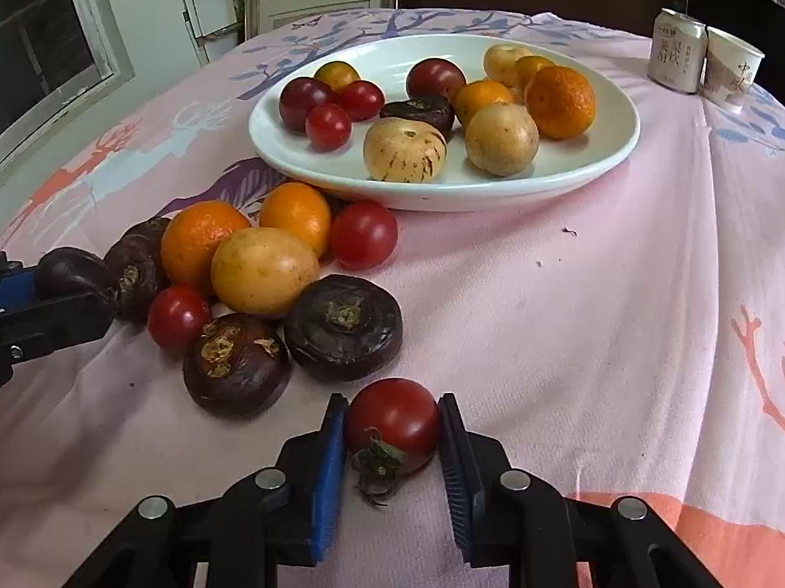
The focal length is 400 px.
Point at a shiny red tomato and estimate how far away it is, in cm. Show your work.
Location: (364, 229)
Edge pixels: (330, 235), (397, 235)
Size in pixels = 397 - 330 = 67 px
Real size: about 2.9 cm
Depth = focal length * real size / size in pixels = 400 * 2.9 / 67 = 17.3 cm
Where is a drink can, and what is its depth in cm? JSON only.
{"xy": [681, 39], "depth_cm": 25.5}
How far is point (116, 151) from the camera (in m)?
0.321
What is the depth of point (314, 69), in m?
0.283
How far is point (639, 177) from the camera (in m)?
0.201
